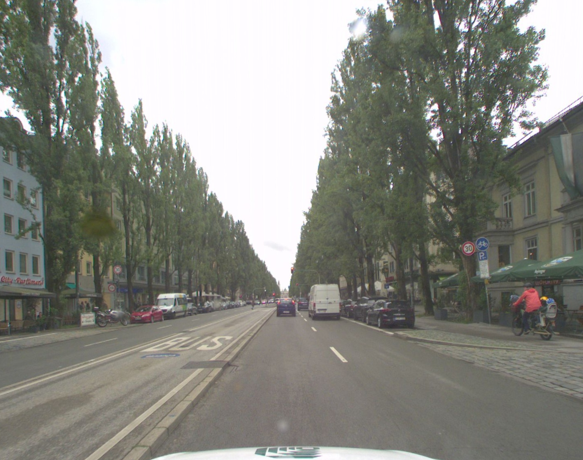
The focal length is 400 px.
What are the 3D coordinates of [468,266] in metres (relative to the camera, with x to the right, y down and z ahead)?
(9.30, 1.96, 20.98)

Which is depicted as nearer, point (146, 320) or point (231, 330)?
point (231, 330)

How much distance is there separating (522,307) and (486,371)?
6301 mm

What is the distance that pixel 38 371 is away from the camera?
8919 mm

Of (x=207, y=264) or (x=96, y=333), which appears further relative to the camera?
(x=207, y=264)

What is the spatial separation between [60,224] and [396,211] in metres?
21.7

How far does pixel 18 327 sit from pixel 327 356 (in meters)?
21.5

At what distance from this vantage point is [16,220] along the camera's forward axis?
109 ft

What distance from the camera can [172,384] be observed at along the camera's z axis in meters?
6.37

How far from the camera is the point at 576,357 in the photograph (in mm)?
8259

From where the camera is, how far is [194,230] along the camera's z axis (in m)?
65.0

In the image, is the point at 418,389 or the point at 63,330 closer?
the point at 418,389

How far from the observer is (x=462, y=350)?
10.3m

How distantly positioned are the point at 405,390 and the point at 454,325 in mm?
12923

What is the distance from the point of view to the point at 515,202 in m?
28.7

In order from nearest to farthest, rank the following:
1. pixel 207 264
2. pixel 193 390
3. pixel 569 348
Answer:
1. pixel 193 390
2. pixel 569 348
3. pixel 207 264

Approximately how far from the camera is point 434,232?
72.2ft

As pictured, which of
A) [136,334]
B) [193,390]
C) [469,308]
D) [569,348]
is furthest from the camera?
[469,308]

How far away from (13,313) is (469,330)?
110 ft

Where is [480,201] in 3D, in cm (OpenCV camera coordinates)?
(922, -126, 2001)

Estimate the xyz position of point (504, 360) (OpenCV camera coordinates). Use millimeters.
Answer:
(4756, 2889, 8586)

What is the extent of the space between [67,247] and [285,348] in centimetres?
2156

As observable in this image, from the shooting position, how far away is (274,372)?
7.81 m
